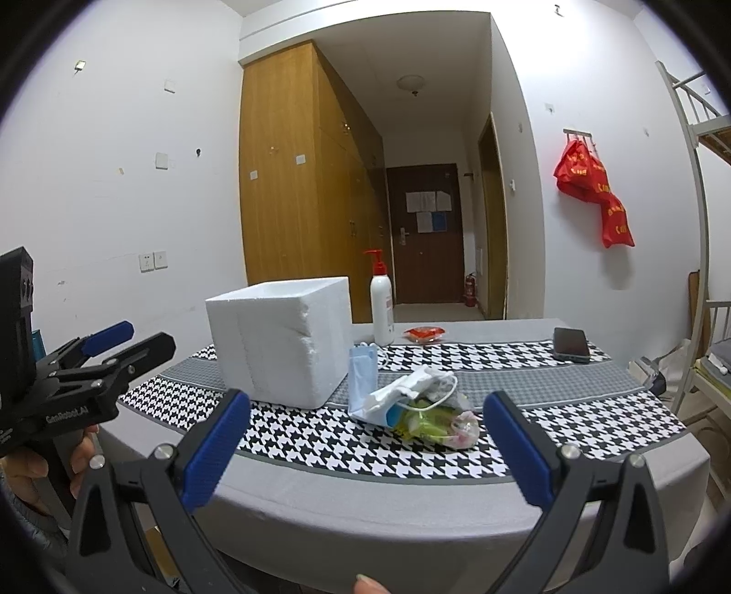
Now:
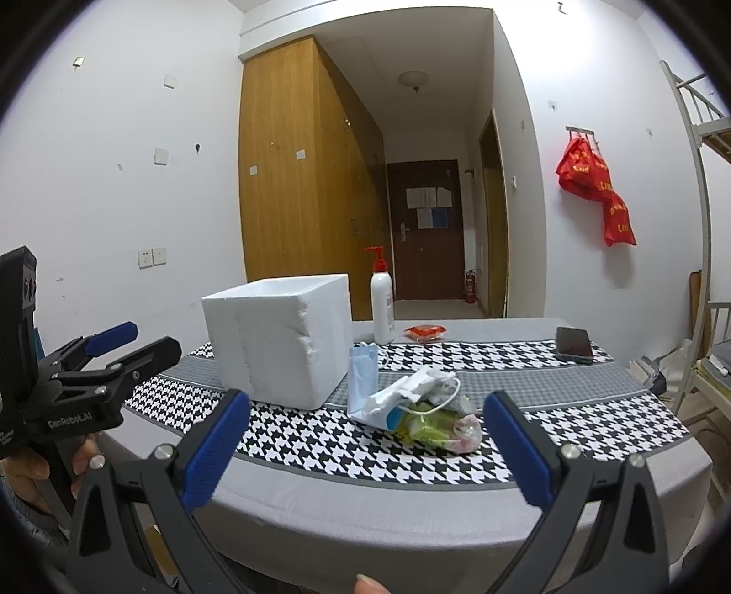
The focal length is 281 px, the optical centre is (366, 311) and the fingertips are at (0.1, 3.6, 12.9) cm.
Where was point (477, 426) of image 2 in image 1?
[474, 422]
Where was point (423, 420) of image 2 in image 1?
[422, 416]
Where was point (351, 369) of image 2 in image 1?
[351, 369]
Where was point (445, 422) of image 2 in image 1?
[443, 419]
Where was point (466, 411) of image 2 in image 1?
[464, 408]
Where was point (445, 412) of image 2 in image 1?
[443, 409]
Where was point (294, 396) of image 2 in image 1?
[295, 395]
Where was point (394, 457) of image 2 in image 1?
[393, 453]
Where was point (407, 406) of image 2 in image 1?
[406, 403]
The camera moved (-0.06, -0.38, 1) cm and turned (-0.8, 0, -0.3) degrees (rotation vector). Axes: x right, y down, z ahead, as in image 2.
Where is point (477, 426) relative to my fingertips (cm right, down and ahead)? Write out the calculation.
Match in image 1: (474, 422)
Lens distortion: too large to triangulate
Depth by eye ≈ 25.5 cm
Right of the camera ≈ 11.4 cm
Down from the camera ≈ 11.8 cm
Offset = (right, down, depth) - fingertips = (11.4, 11.8, 25.5) - (0.1, 3.6, 12.9) = (11.3, 8.2, 12.6) cm
Would the fingertips close on that exact spot? no
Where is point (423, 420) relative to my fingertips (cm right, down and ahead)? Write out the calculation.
Match in image 1: (422, 416)
Lens distortion: small
With the camera's turn undone = (422, 416) rotated by (0.8, 0, 0.3) degrees = (421, 412)
Parallax in y = 412 - 420 = -8 px, too small to triangulate
Depth by eye ≈ 26.3 cm
Right of the camera ≈ 5.8 cm
Down from the camera ≈ 11.0 cm
Offset = (right, down, depth) - fingertips = (5.8, 11.0, 26.3) - (0.1, 3.6, 12.9) = (5.7, 7.4, 13.4) cm
Would the fingertips close on that exact spot? no
